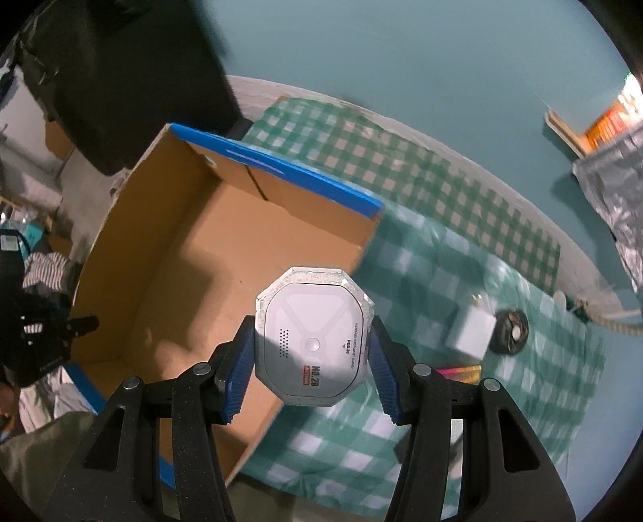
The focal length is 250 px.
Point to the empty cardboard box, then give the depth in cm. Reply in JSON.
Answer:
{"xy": [193, 257], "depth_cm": 28.2}

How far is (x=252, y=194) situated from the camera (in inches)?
11.36

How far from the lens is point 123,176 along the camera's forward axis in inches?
45.68

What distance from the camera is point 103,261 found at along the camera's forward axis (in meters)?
0.191

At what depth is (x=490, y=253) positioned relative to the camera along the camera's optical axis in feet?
0.846

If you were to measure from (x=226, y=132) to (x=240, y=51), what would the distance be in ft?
1.339

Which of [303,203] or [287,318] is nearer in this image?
[287,318]

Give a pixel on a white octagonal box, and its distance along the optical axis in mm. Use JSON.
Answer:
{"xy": [314, 337], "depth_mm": 103}

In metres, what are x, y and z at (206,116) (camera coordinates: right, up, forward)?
(-0.409, 0.562, 0.791)

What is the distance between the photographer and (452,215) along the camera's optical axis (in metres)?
0.611

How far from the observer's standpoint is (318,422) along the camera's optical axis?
0.234 metres

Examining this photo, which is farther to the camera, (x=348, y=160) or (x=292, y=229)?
(x=348, y=160)

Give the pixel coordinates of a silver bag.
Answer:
(615, 209)

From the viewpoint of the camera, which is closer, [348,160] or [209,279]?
[209,279]

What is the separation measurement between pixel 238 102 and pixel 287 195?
95.5 centimetres

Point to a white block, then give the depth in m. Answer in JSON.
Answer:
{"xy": [470, 333], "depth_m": 0.217}

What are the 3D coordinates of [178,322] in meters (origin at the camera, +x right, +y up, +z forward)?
(-0.163, -0.077, 0.267)

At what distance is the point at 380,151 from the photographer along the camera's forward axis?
2.189 ft

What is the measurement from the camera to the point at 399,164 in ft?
2.126

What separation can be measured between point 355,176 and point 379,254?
1.536 feet

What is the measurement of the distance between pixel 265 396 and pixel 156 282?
0.199m

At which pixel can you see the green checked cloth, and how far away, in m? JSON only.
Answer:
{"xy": [462, 273], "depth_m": 0.256}
